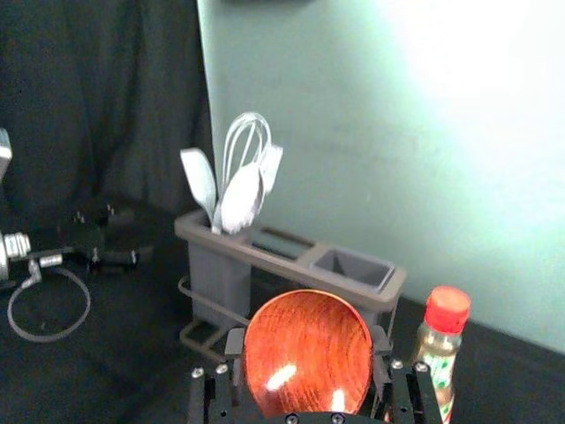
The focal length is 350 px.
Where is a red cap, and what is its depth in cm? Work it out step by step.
Position in the image: (448, 309)
Edge pixels: (444, 332), (451, 286)
Apparent size = √((451 - 444)² + (332 - 286)²) = 47 px
Real size ≈ 3.7 cm
Distance from the camera = focal length · real size / apparent size = 350 · 3.7 / 47 = 27.6 cm
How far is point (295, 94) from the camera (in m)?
0.87
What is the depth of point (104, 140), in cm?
86.3
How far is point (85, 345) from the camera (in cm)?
41.5
